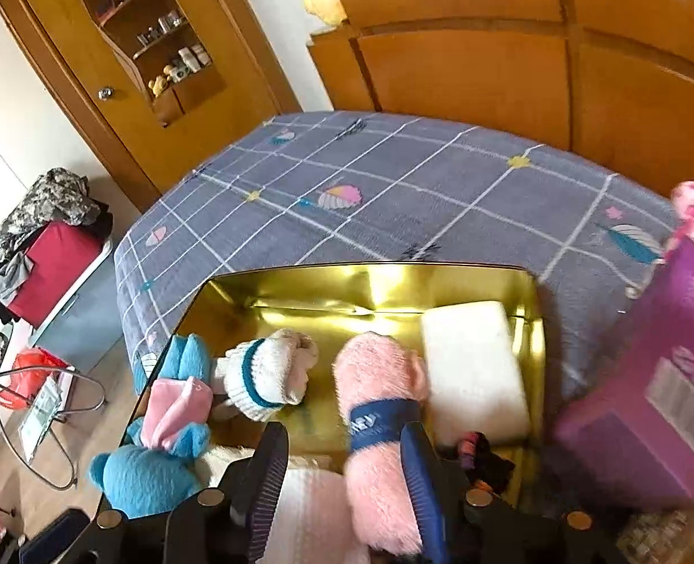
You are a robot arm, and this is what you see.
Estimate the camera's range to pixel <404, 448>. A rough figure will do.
10 cm.
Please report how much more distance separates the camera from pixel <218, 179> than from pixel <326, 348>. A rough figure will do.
36 cm.
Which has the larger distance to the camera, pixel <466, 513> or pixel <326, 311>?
Pixel <326, 311>.
